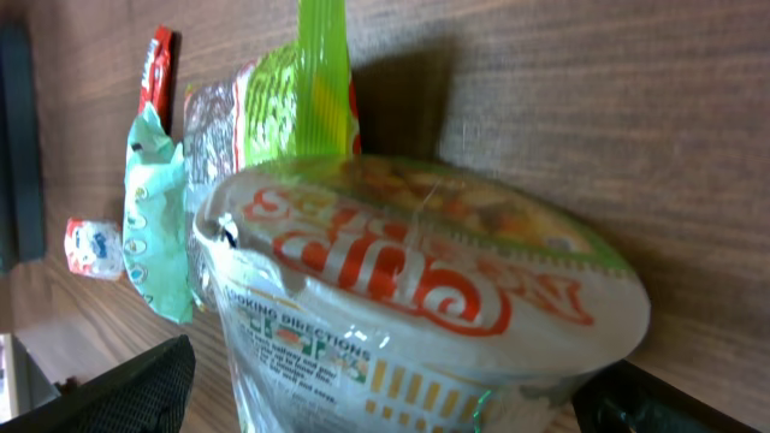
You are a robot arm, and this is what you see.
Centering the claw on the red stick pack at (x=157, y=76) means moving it sixteen centimetres left and five centimetres up.
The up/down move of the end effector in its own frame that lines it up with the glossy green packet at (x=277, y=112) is five centimetres up.
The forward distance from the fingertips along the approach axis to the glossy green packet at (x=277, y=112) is seven centimetres.
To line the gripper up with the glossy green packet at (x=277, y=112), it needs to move four centimetres left.
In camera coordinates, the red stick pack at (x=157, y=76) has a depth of twenty-seven centimetres.
